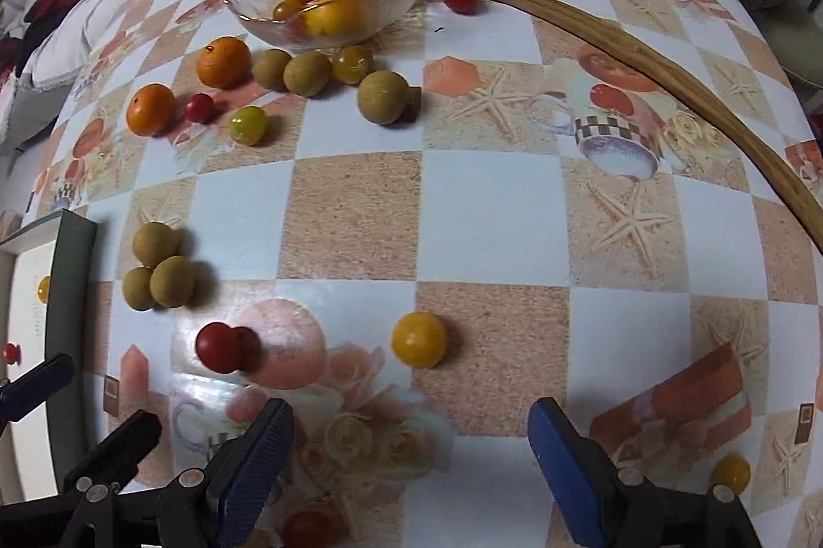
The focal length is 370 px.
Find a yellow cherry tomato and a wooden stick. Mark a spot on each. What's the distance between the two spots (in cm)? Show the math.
Yellow cherry tomato: at (420, 338), depth ~ 13.6 cm
Wooden stick: at (574, 21), depth ~ 15.4 cm
Difference across the image ~ 21.1 cm
Depth difference = 15.4 - 13.6 = 1.8 cm
Total distance = sqrt(difference across the image**2 + depth difference**2) = sqrt(21.1**2 + 1.8**2) = 21.2 cm
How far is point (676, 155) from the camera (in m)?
0.146
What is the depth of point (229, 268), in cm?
16.9
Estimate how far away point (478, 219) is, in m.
0.156
